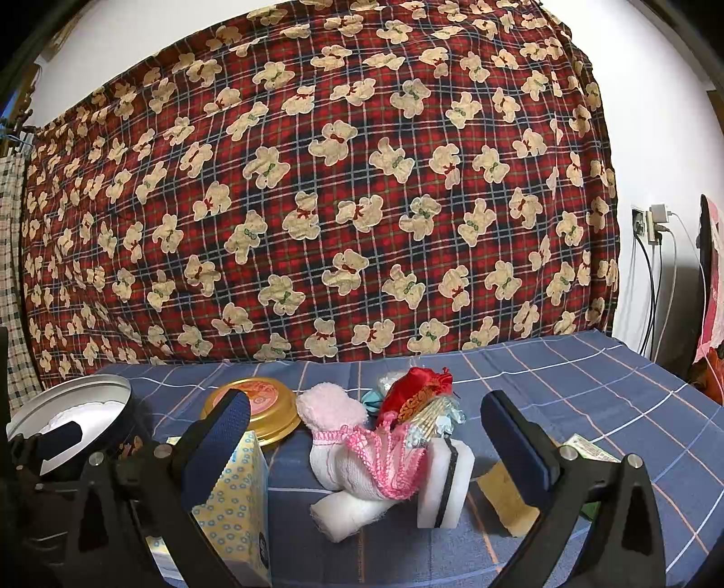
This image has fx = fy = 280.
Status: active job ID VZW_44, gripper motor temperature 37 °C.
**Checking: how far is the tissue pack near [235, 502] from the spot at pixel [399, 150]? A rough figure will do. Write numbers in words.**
Forty-eight centimetres.

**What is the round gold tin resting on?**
The blue checked cloth

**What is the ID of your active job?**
My active job ID is VZW_44.

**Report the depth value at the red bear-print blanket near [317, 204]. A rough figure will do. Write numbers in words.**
Forty centimetres.

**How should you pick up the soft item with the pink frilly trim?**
Grip it gently so the trim doesn't snag

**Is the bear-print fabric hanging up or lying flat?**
Hanging up

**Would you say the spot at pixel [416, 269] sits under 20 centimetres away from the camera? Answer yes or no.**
No.

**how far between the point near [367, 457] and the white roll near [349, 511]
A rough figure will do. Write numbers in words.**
Five centimetres.

